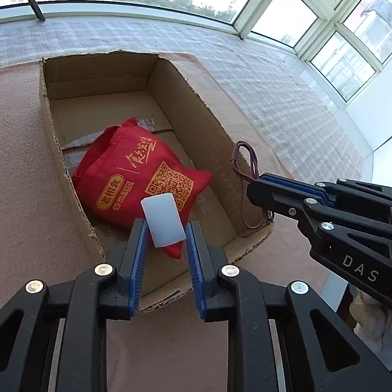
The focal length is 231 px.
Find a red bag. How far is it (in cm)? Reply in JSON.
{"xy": [128, 183], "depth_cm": 18.8}
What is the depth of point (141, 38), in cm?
44.3
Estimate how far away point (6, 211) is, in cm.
17.3
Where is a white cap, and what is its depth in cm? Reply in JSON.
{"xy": [163, 220], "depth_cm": 11.8}
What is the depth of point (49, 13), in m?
0.365
